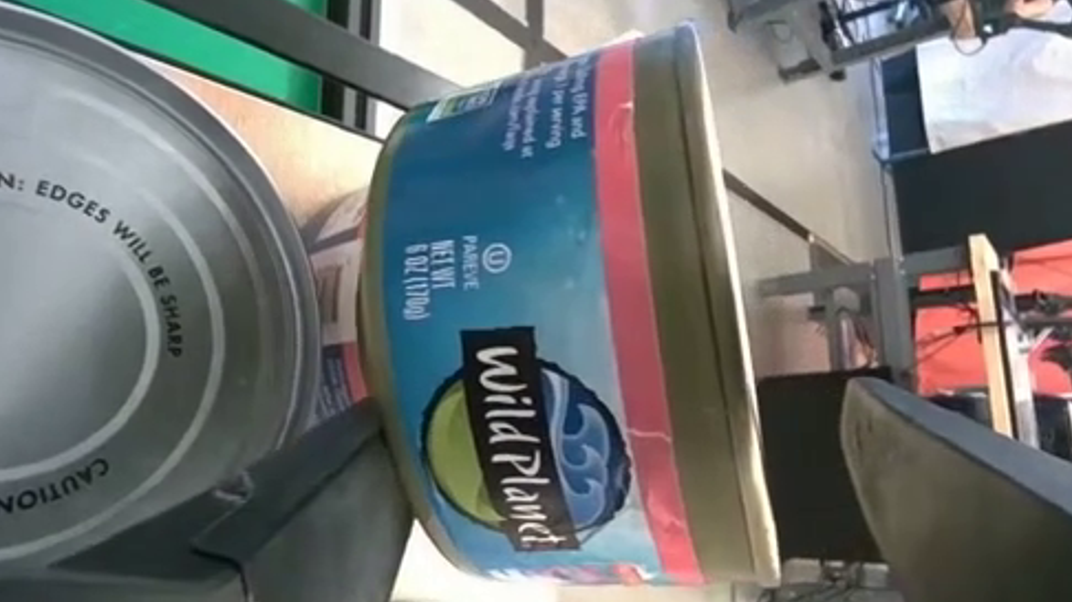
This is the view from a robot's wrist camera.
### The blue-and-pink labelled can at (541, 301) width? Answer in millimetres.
47 millimetres.

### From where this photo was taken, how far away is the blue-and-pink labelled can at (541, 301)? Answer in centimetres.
8.4 centimetres.

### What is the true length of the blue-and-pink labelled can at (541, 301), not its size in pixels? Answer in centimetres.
6.9 centimetres.

